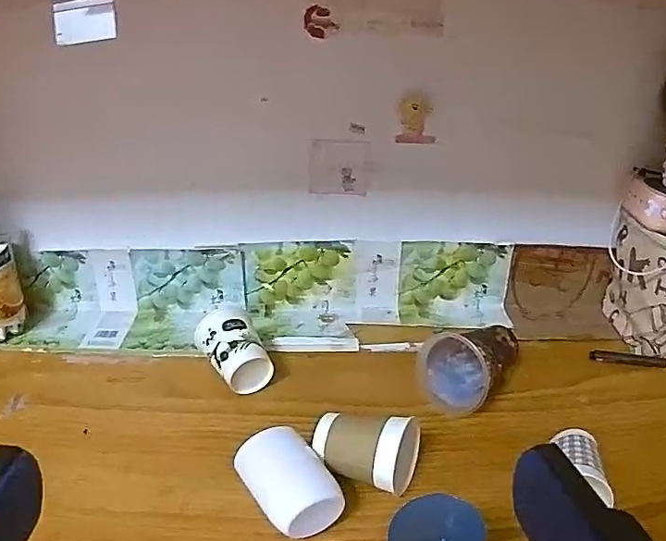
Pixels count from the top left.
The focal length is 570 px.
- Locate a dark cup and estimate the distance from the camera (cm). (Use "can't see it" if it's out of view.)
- [464, 368], 58 cm
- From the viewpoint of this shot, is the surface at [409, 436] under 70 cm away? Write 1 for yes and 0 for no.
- 1
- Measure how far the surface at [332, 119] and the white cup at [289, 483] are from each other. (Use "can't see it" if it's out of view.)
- 42 cm.
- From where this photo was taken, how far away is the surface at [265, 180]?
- 70 cm.
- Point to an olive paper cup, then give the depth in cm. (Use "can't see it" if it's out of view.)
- [366, 450], 46 cm
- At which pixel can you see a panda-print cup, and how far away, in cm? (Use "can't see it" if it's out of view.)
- [234, 350], 60 cm
